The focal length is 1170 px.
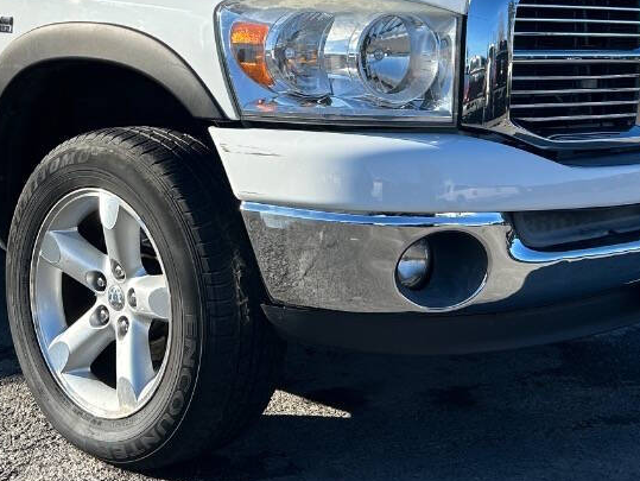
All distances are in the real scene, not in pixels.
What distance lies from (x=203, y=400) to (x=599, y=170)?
1038 mm

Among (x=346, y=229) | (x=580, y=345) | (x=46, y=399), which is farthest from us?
(x=580, y=345)

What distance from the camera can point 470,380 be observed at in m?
3.75

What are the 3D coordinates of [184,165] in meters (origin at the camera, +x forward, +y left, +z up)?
(2.65, 0.31, 0.17)

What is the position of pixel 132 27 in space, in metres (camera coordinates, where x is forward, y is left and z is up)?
(2.77, 0.45, 0.52)

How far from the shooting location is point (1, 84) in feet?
10.2

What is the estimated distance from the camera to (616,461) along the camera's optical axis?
314cm

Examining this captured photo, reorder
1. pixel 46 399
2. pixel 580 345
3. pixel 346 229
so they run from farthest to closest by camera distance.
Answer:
pixel 580 345
pixel 46 399
pixel 346 229

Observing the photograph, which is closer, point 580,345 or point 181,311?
point 181,311

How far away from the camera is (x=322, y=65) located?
2527mm

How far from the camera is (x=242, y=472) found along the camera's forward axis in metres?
2.98

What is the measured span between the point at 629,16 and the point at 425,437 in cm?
123

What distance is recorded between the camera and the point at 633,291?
9.31ft

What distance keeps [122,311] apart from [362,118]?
2.68 ft

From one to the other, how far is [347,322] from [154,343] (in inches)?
24.5

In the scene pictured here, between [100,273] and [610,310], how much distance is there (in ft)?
4.05

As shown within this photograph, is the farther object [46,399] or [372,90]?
[46,399]

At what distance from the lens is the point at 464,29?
99.9 inches

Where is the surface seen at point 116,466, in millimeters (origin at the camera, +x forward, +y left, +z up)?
(2926, 507, -559)

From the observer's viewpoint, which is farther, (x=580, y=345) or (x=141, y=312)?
(x=580, y=345)

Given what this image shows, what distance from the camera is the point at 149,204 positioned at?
2.65m

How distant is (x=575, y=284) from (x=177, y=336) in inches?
35.3

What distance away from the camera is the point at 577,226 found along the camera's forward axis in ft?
8.85
